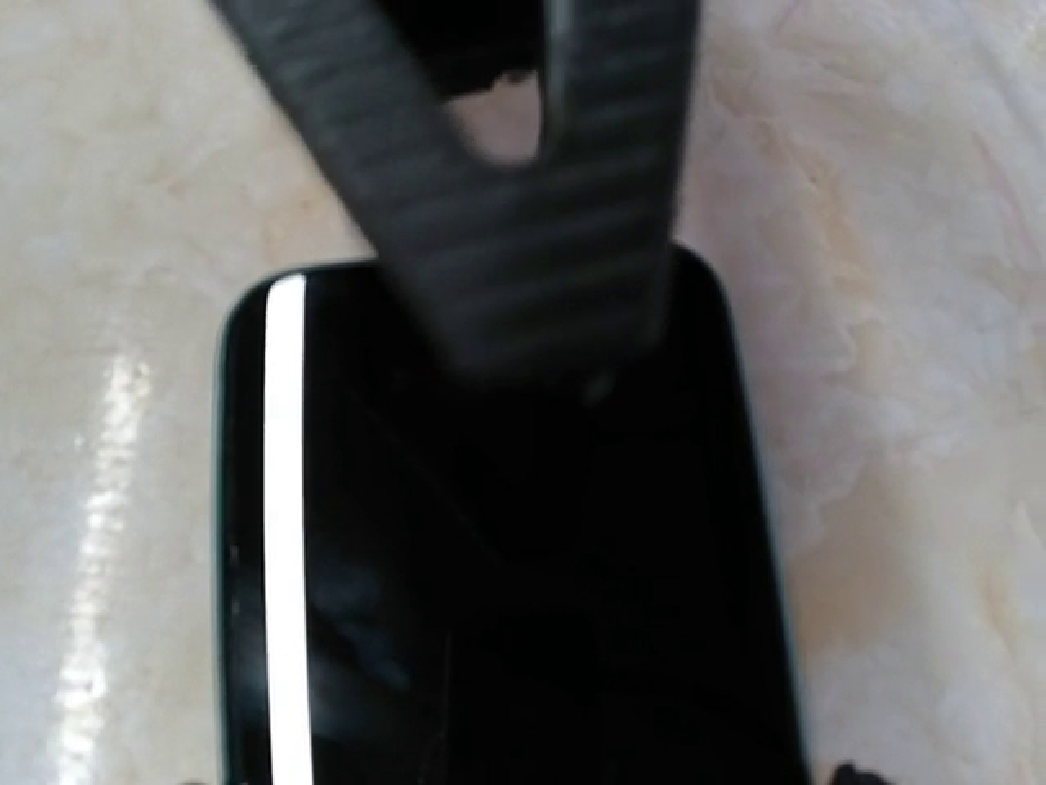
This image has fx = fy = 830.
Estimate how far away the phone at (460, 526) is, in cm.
10.9
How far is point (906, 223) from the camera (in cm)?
20.2
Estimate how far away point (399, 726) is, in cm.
9.6
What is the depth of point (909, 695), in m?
0.144
